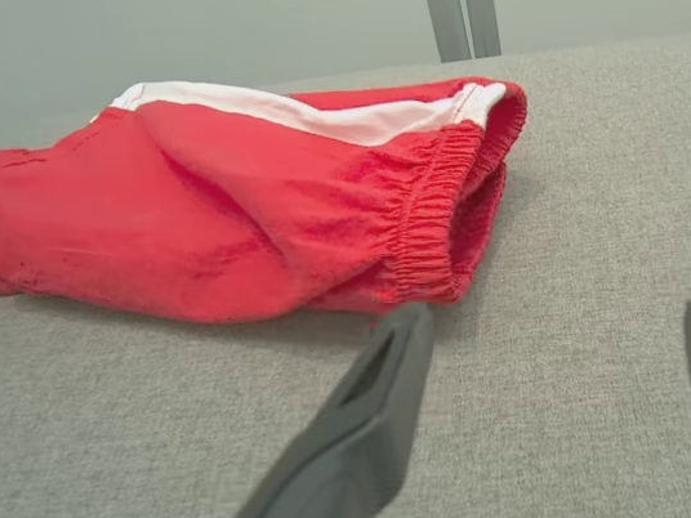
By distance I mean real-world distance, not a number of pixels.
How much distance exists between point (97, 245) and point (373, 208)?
4.64 inches

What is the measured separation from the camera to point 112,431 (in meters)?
0.250

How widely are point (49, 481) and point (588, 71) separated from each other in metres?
0.341

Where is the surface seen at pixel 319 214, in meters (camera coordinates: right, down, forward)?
(-0.008, -0.015, 0.235)

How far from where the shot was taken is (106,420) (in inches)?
10.04

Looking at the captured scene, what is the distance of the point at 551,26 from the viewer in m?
0.716

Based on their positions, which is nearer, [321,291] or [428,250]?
[428,250]

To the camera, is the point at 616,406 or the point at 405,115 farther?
the point at 405,115

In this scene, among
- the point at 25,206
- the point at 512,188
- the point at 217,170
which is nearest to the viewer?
the point at 217,170

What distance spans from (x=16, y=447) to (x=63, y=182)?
0.390ft

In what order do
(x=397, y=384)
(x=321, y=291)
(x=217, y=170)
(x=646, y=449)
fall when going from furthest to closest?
1. (x=217, y=170)
2. (x=321, y=291)
3. (x=646, y=449)
4. (x=397, y=384)

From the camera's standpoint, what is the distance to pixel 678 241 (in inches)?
9.14

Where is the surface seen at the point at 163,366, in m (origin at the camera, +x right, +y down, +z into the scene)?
(-0.066, 0.041, 0.266)

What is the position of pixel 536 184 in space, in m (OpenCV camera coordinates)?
(0.087, -0.035, 0.287)

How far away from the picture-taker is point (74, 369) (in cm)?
28.2

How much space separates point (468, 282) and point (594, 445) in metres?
0.076

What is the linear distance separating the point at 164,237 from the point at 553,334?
0.154 m

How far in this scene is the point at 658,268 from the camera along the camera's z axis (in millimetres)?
225

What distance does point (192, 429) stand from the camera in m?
0.239

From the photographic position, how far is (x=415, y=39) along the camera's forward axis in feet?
2.495

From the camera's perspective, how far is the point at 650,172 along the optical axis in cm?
27.2

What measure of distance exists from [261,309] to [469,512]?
0.107 m
